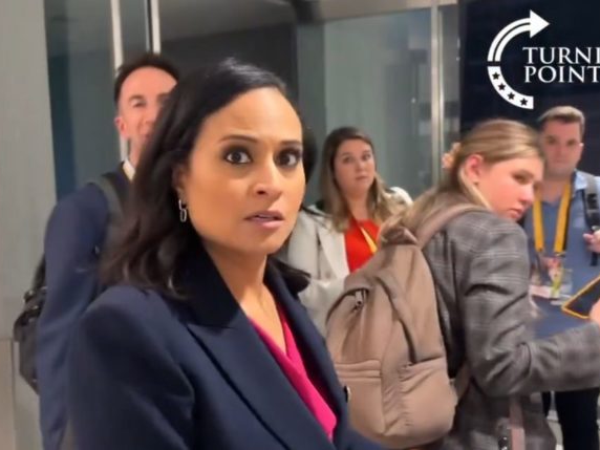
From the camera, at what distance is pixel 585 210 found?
281 centimetres

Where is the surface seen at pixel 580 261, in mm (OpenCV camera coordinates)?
(951, 124, 2785)

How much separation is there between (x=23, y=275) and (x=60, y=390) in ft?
2.67

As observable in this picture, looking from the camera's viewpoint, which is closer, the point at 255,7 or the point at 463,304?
the point at 463,304

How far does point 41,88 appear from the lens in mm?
2435

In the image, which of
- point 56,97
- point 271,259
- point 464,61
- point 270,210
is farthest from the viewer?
point 464,61

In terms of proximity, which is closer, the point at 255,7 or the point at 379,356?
the point at 379,356

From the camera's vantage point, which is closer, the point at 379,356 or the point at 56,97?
the point at 379,356

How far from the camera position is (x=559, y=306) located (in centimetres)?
268

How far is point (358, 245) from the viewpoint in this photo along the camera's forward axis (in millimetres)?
2915

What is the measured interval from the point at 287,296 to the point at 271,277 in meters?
0.03

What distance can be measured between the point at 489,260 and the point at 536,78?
4.80 feet

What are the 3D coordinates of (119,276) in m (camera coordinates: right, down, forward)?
(-0.20, 0.06, 0.89)

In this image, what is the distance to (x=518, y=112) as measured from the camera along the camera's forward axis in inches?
117

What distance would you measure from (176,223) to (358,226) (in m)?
2.08

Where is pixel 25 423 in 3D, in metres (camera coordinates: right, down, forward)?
(-0.77, 0.56, 2.28)

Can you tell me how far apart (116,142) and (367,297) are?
1.39 meters

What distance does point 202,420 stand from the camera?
0.81 meters

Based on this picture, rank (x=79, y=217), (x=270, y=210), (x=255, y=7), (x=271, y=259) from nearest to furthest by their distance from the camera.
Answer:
(x=270, y=210) < (x=271, y=259) < (x=79, y=217) < (x=255, y=7)

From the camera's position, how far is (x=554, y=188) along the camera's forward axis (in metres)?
2.79

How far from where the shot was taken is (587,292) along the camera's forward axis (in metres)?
2.68

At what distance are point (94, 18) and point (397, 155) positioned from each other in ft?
5.77

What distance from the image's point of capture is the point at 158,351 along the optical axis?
79 cm
